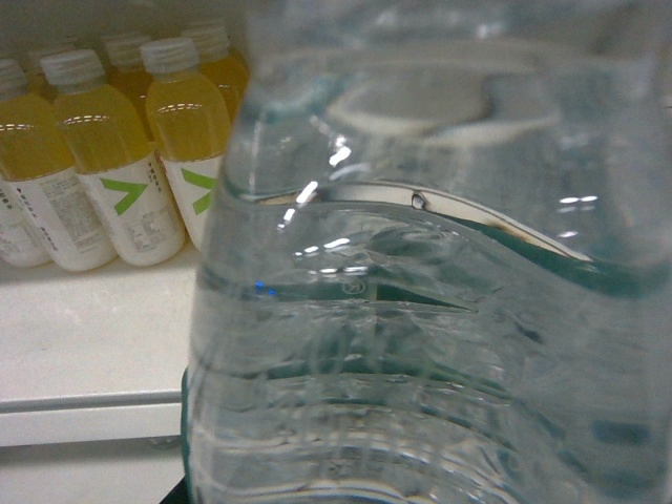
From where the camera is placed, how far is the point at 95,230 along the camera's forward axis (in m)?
0.385

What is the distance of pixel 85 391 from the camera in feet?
0.956

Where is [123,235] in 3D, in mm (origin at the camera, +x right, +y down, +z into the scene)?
(-195, -24, 370)

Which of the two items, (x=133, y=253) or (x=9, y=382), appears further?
(x=133, y=253)

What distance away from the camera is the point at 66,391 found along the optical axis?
29.3cm

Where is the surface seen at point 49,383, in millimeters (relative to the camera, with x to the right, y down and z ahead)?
(-212, 87, 300)

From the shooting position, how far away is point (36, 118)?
1.087ft

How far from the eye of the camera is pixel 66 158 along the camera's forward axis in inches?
13.81

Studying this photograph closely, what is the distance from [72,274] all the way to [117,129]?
0.161 meters

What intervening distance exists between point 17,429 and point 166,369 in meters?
0.110

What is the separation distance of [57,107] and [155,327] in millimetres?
188

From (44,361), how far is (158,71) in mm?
236

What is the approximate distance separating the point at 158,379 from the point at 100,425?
51 millimetres

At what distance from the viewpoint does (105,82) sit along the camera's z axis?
0.336 metres

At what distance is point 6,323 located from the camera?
35.8 centimetres

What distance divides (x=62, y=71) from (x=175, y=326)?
210 millimetres

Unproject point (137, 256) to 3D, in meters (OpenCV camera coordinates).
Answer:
(-0.191, -0.005, 0.385)

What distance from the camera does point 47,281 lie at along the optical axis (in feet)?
1.314

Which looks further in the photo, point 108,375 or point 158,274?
point 158,274

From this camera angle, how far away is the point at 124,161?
0.342 m
